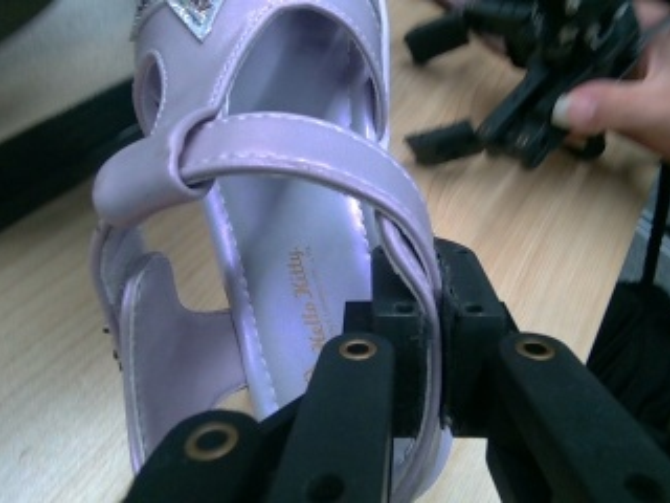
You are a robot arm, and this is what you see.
(1) How much further away from here is point <654, 143> than point <114, 466>, in millimeters?
Solution: 52
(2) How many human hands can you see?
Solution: One hand.
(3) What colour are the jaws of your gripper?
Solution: My gripper's jaws are black.
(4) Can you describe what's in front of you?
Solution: A light purple Hello Kitty sandal is on a pale wooden surface, with one of its straps between the jaws of my gripper. At the upper right, a person's hand is holding a black mechanical device.
(5) Work out how far the lilac sandal located at <275, 242> is from the camera's viewpoint. (Unit: millimeters)
Solution: 133
(6) How long would a straight line from point <86, 254> to the lilac sandal located at <275, 242> be, in millimeters?
Solution: 112
(7) Is point <86, 254> in excess of 300 millimeters from the lens? Answer yes or no.
Solution: No.
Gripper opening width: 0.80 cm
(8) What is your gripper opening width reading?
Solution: 0.80 cm
